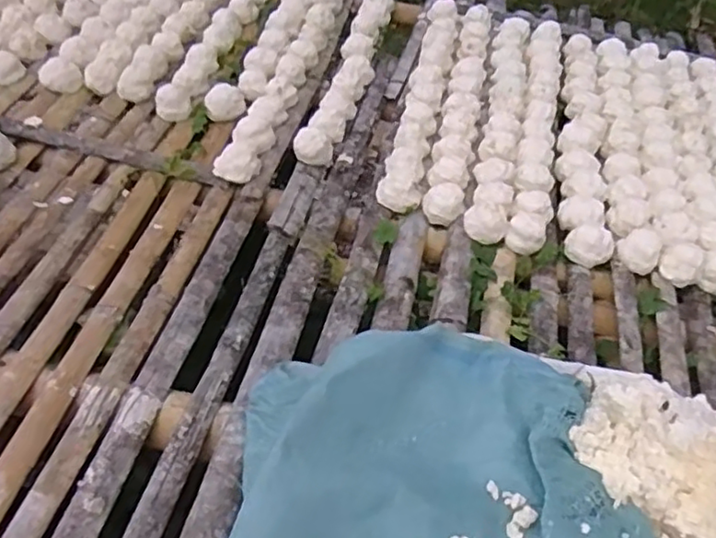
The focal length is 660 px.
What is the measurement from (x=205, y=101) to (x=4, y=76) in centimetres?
41.0

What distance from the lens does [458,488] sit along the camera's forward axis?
76.5cm

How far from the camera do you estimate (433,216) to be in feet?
3.712

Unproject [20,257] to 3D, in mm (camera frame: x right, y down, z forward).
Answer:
(-506, -17, 997)

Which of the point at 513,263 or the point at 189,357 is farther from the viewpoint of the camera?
the point at 513,263

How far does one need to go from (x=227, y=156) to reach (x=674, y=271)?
757 millimetres

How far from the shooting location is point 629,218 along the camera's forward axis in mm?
1124

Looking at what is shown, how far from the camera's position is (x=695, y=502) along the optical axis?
0.774 m

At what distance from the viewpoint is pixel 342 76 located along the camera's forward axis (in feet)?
4.454

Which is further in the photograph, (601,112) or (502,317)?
(601,112)

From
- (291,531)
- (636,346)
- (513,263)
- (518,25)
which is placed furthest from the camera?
(518,25)

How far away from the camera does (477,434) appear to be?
825 mm

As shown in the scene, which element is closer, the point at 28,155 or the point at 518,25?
the point at 28,155

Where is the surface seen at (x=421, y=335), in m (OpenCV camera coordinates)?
(0.082, 0.085, 0.848)

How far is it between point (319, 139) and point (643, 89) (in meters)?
0.727

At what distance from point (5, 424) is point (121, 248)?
0.323 m

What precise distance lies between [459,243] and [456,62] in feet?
1.756

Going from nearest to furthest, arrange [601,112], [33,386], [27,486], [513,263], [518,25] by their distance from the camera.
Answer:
1. [27,486]
2. [33,386]
3. [513,263]
4. [601,112]
5. [518,25]

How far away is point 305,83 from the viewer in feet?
4.523

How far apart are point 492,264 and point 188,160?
1.804ft

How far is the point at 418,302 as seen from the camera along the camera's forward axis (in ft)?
3.440

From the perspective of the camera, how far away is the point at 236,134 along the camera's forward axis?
1.209 meters

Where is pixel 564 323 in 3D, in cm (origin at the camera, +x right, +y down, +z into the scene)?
(31.8, 8.4, 102.3)
